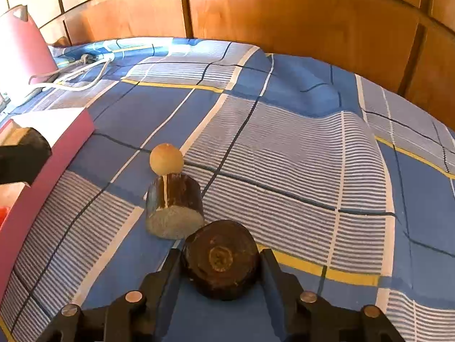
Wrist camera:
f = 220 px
Question: In the real world, how wide is the dark cut cylinder near column 173, row 196, in millimetres? Format: JSON
Answer: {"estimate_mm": 32}

Question: Planning a pinch grasp: is the dark brown round fruit near column 220, row 258 narrower than the 20 mm finger gap? Format: JSON
Answer: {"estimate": false}

Question: Find the distance between the small tan round fruit near column 165, row 160 and the dark cut cylinder near column 173, row 196. Measure in millimetres. Format: JSON
Answer: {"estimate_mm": 49}

Question: Report the depth value at the dark cut cylinder near column 173, row 196. Measure in millimetres. Format: JSON
Answer: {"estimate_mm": 117}

Question: Order the dark brown round fruit near column 220, row 258 and the small tan round fruit near column 165, row 160 by distance to the camera: which is closest? Format: JSON
Answer: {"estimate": "dark brown round fruit"}

